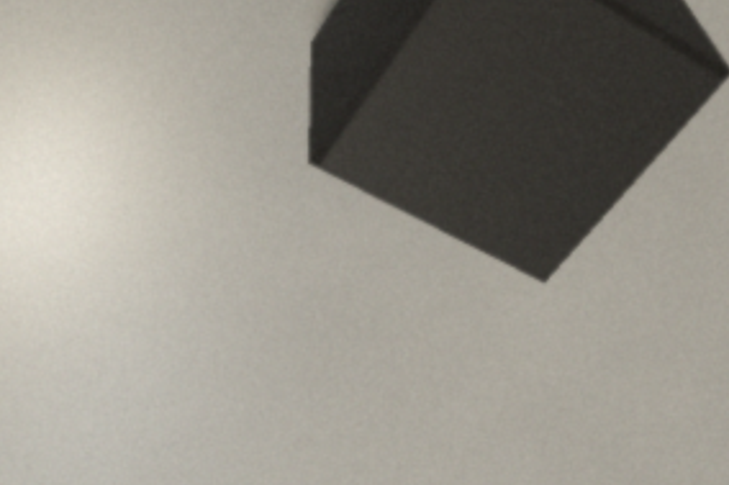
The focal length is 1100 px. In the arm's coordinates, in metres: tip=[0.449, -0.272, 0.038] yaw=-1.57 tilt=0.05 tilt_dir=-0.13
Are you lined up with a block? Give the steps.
Block: at (504, 65)
Spot straight below the gripper: (403, 136)
Error right in the image ~ 0.007 m
Error up in the image ~ 0.027 m
Image right, in the arm's axes = (cos(yaw), sin(yaw)) = (cos(-1.57), sin(-1.57)) = (0.001, -1.000)
Image up, in the arm's axes = (-sin(yaw), cos(yaw)) = (1.000, 0.001)
Move = error right * image right + error up * image up = 0.007 * (0.001, -1.000) + 0.027 * (1.000, 0.001) = (0.027, -0.007) m
Target = tip + move = (0.449, -0.272) + (0.027, -0.007) = (0.476, -0.279) m
Distance to move = sqrt(0.027**2 + (-0.007)**2) = 0.028 m
Lined up (within 0.02 m)? 0.028 >= 0.02, so no
